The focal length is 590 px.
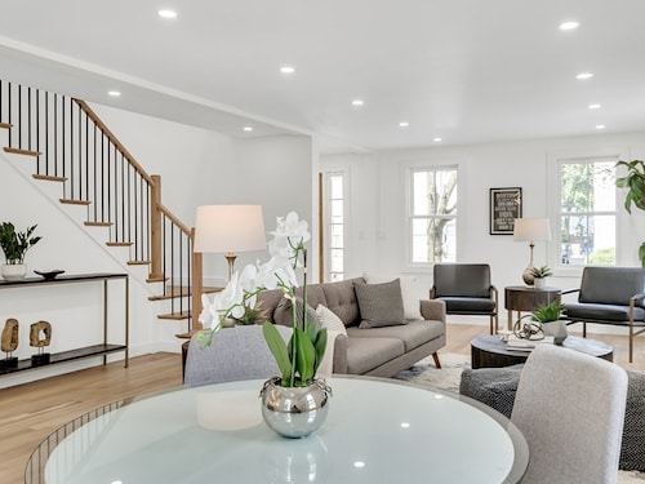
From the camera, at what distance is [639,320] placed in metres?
5.64

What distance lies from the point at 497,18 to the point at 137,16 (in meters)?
2.06

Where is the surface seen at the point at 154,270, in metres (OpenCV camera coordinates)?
(-1.81, 0.31, 6.49)

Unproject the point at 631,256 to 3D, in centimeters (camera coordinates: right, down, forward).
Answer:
(377, 17, 708)

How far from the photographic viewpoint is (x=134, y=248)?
698cm

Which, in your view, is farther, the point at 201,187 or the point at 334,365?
the point at 201,187

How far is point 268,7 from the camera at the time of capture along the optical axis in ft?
10.7

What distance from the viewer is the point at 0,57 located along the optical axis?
4.05m

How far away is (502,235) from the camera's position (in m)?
7.87

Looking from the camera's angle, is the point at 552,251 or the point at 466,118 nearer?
the point at 466,118

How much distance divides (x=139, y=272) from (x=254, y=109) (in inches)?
81.4

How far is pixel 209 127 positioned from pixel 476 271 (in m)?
3.53

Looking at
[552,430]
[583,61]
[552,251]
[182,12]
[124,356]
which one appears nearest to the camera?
[552,430]

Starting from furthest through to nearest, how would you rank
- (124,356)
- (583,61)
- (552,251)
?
(552,251)
(124,356)
(583,61)

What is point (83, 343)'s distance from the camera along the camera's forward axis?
567 cm

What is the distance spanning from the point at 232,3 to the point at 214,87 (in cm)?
185

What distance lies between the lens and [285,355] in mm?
1515

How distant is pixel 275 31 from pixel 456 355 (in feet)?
12.1

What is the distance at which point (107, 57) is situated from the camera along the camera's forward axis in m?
4.15

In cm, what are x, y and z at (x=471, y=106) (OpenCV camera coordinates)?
(145, -131, 567)

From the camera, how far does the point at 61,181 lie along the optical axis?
5.51m

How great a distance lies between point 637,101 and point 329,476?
17.7ft

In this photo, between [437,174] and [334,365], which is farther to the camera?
[437,174]
